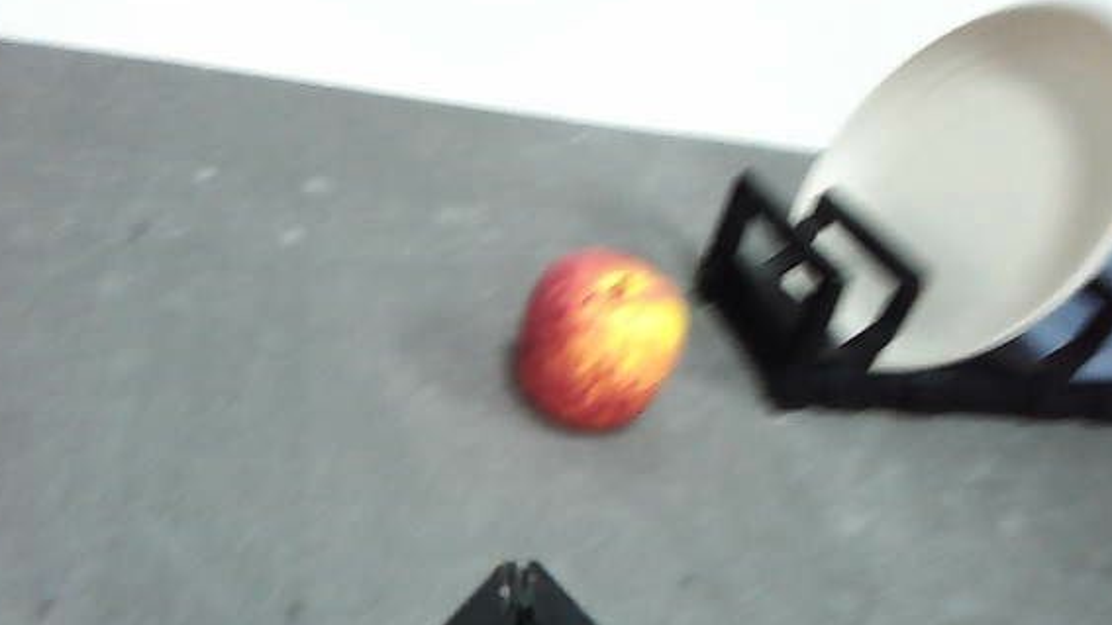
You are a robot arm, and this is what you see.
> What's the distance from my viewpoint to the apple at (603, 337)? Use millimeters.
366 mm
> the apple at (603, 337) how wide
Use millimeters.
67 mm
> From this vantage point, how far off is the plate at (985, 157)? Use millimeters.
484 mm
